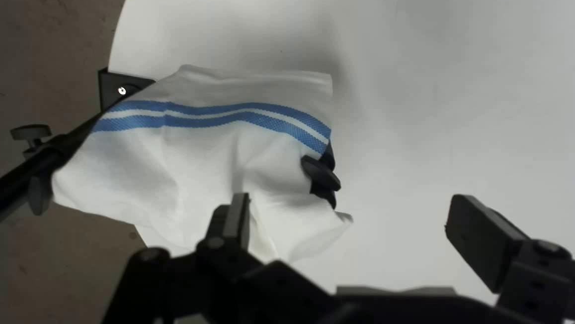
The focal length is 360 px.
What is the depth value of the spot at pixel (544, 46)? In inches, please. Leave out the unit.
18.1
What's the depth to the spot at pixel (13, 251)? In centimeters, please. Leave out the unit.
166.3
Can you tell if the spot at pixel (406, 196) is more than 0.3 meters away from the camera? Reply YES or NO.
YES
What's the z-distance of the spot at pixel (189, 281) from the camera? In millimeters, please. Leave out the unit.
110
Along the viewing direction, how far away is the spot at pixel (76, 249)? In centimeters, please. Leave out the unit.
163.2
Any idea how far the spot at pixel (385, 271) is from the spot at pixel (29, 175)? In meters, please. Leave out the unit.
0.551
